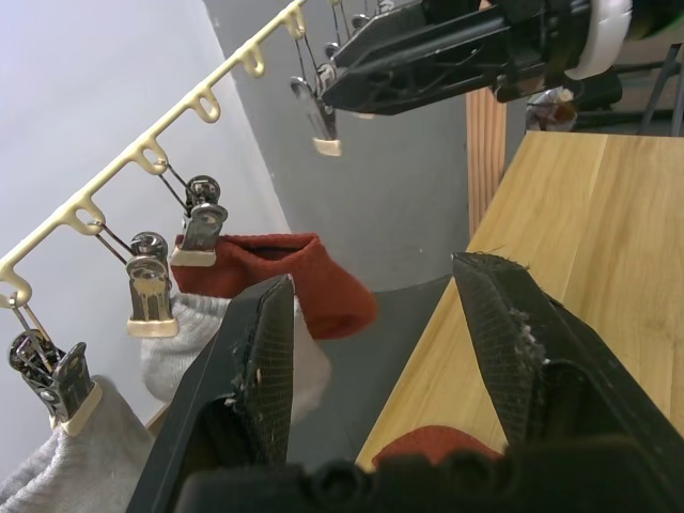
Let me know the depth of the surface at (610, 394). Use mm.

61 millimeters

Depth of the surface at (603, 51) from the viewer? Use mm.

146 millimeters

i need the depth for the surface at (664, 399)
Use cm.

28 centimeters

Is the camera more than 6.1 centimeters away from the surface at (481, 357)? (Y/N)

Y

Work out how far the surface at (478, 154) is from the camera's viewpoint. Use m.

0.51 meters

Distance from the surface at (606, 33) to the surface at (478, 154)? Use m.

0.38 meters

